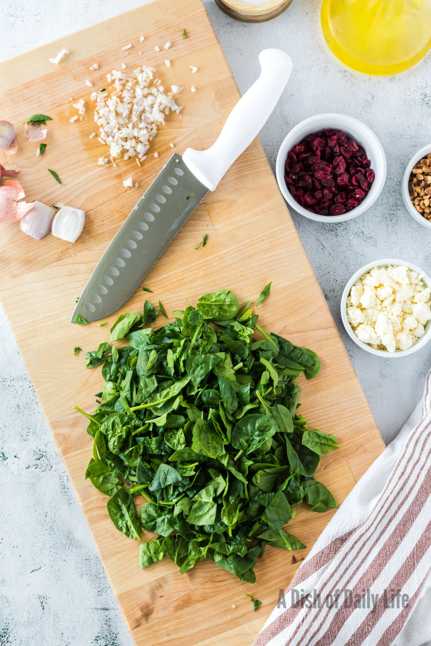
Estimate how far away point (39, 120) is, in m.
0.94
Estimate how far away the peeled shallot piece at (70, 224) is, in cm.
94.0
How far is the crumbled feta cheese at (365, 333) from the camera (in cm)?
95.2
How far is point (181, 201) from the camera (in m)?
0.93
